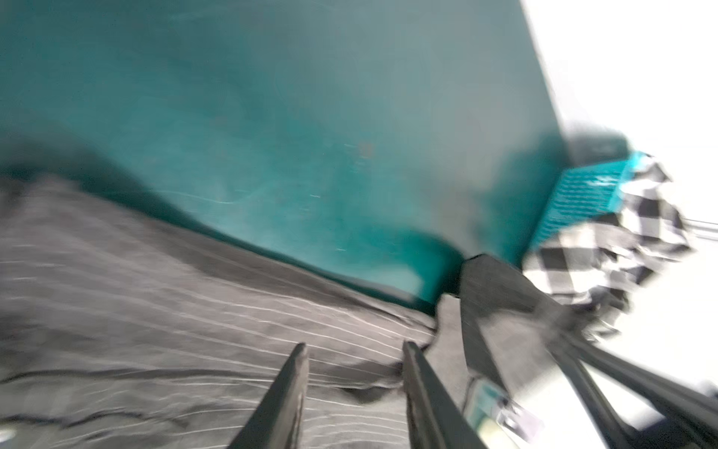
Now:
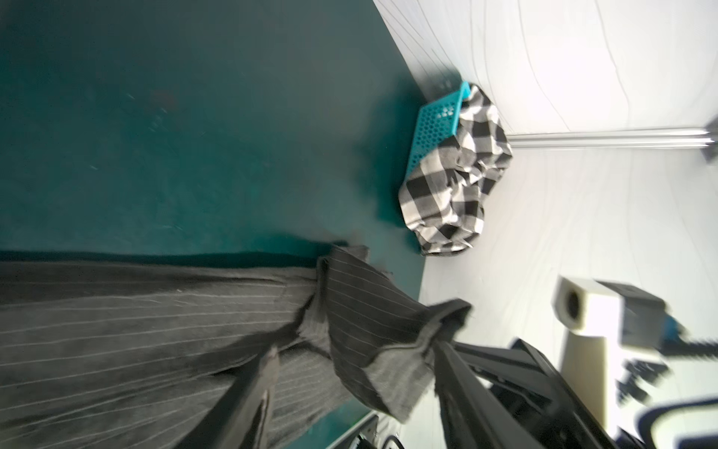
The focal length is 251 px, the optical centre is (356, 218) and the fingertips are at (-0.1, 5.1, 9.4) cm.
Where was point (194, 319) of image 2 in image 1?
[336, 332]
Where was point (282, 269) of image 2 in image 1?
[410, 311]
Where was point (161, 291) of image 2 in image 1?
[330, 305]
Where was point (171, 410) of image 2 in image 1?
[308, 407]
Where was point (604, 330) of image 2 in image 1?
out of view
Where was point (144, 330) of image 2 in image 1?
[306, 330]
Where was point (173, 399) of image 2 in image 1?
[312, 398]
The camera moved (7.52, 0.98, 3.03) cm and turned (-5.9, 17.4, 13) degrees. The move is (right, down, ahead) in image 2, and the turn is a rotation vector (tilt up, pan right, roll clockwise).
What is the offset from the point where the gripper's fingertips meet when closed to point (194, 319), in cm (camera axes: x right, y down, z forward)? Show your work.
Match in image 1: (336, 332)
Lens distortion: small
Without the rotation = (336, 332) rotated by (5.9, -17.4, -13) degrees = (283, 318)
Shift in x = 283 - 194 = 89 px
Pixels from centre = 283 - 356 = -73 px
Depth = (focal length * move right - pixels from centre * move ahead) / shift = (251 * 7.52 - (-73) * 3.03) / 89 = (1887.52 - (-221.19)) / 89 = 2108.71 / 89 = 23.7 cm
Right of the camera: about -15.3 cm
Down from the camera: about 8.9 cm
Offset = (right, down, depth) - fingertips = (-15.3, 8.9, 23.7) - (-0.1, 5.1, 9.4) = (-15.2, 3.8, 14.3) cm
If I closed now, would that point be between the fingertips? no
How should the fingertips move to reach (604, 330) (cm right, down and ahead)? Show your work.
Match in image 1: out of view, so can't triangulate
Depth: about 15.1 cm
Right of the camera: about 15.0 cm
Down from the camera: about 6.3 cm
Offset = (right, down, depth) - fingertips = (15.0, 6.3, 15.1) - (-0.1, 5.1, 9.4) = (15.1, 1.2, 5.7) cm
If I closed now, would that point be between the fingertips? no
